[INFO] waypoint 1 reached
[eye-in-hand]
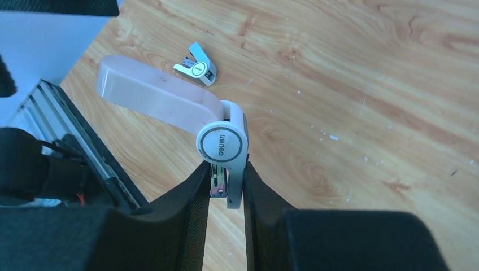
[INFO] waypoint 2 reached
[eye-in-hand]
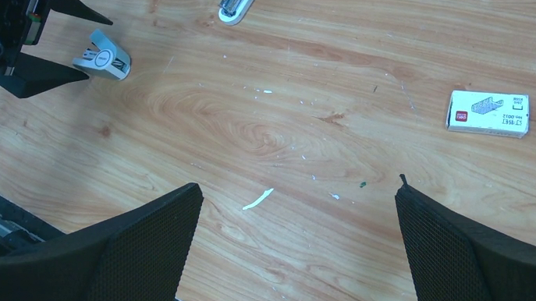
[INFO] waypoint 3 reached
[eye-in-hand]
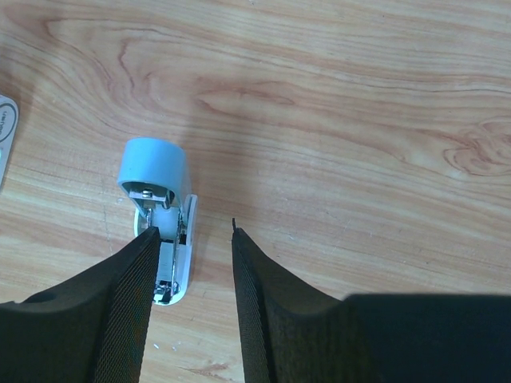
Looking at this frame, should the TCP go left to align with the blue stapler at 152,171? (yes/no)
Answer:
yes
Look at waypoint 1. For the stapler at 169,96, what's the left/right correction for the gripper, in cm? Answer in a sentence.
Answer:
It's 2.5 cm left.
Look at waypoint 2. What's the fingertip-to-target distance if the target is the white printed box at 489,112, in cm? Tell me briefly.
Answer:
approx 18.6 cm
